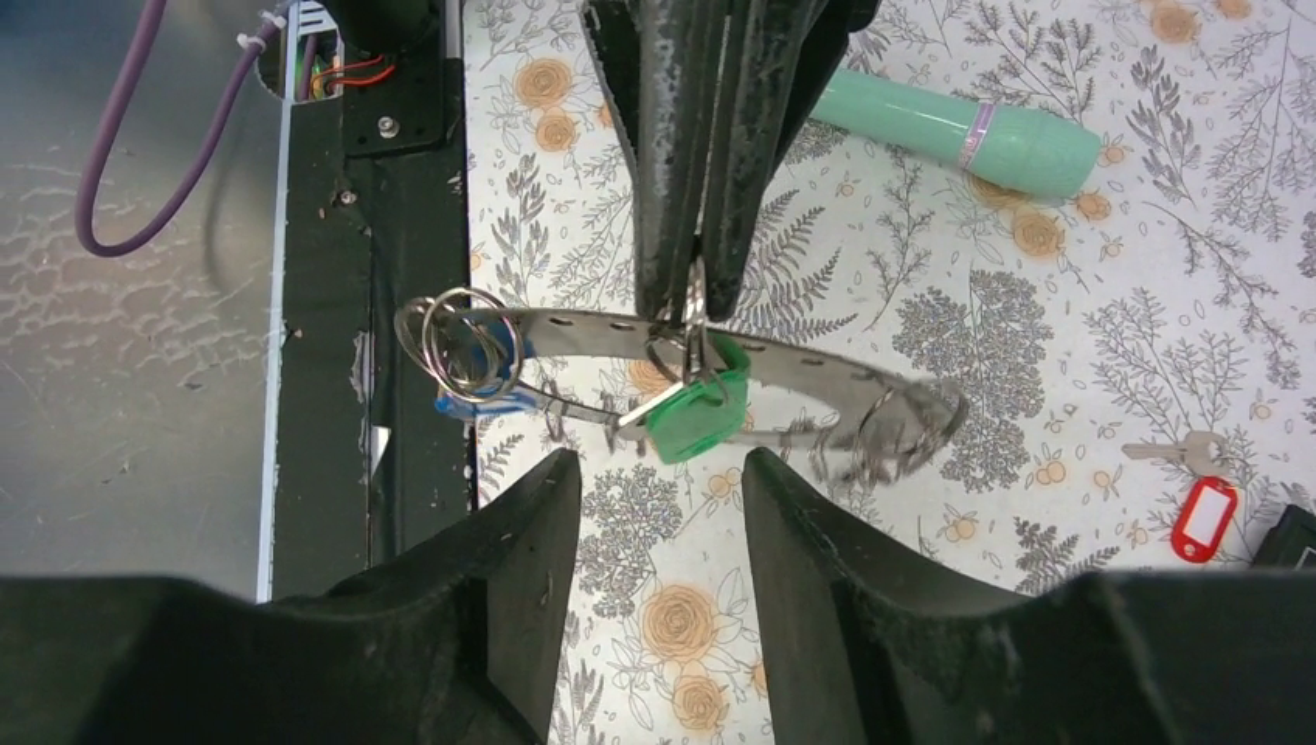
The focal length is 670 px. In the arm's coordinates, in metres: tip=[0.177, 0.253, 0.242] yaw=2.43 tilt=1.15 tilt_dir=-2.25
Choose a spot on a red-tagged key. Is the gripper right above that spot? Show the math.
Red-tagged key: pixel (1212, 497)
Where the gripper would land: (701, 526)
Error right in the picture ≈ 0.274 m
Error up in the picture ≈ 0.012 m
Picture right, in the arm's axes = (cos(yaw), sin(yaw)) = (cos(2.43), sin(2.43)) = (-0.757, 0.653)
Picture up, in the arm's axes = (-sin(yaw), cos(yaw)) = (-0.653, -0.757)
Move = error right * picture right + error up * picture up = 0.274 * (-0.757, 0.653) + 0.012 * (-0.653, -0.757) = (-0.215, 0.170) m
Target = tip + move = (0.177, 0.253) + (-0.215, 0.170) = (-0.038, 0.423) m
Length of the move = sqrt((-0.215)^2 + 0.170^2) = 0.274 m
Lined up (within 0.02 m)? 0.274 >= 0.02, so no
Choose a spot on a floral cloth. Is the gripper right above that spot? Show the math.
Floral cloth: pixel (1108, 309)
Where the gripper would land: (701, 526)
Error right in the picture ≈ 0.239 m
Error up in the picture ≈ 0.121 m
Picture right, in the arm's axes = (cos(yaw), sin(yaw)) = (cos(2.43), sin(2.43)) = (-0.757, 0.653)
Picture up, in the arm's axes = (-sin(yaw), cos(yaw)) = (-0.653, -0.757)
Move = error right * picture right + error up * picture up = 0.239 * (-0.757, 0.653) + 0.121 * (-0.653, -0.757) = (-0.260, 0.064) m
Target = tip + move = (0.177, 0.253) + (-0.260, 0.064) = (-0.083, 0.317) m
Length of the move = sqrt((-0.260)^2 + 0.064^2) = 0.268 m
Lined up (within 0.02 m)? 0.268 >= 0.02, so no
